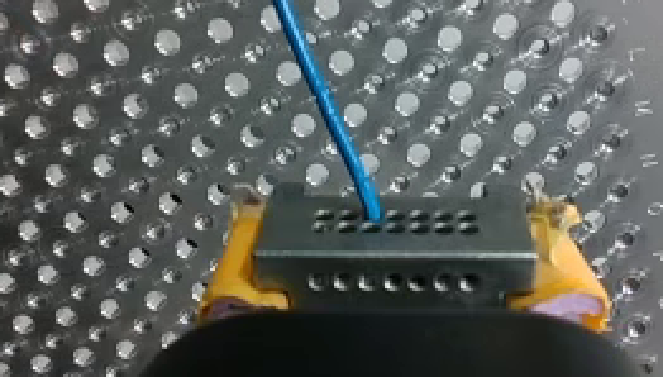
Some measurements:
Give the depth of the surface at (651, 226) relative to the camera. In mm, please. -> 309
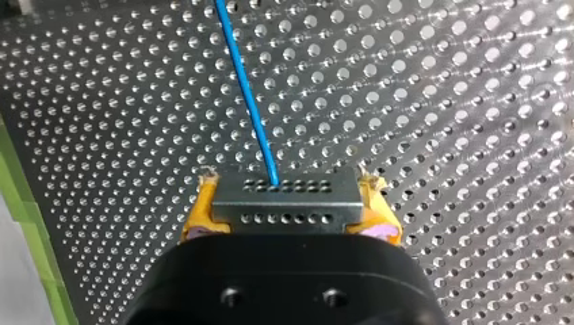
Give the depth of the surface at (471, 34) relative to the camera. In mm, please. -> 274
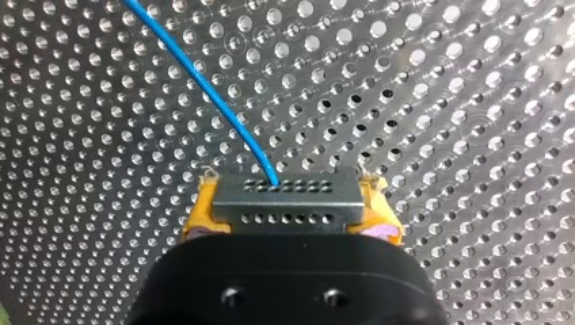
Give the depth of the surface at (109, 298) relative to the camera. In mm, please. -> 414
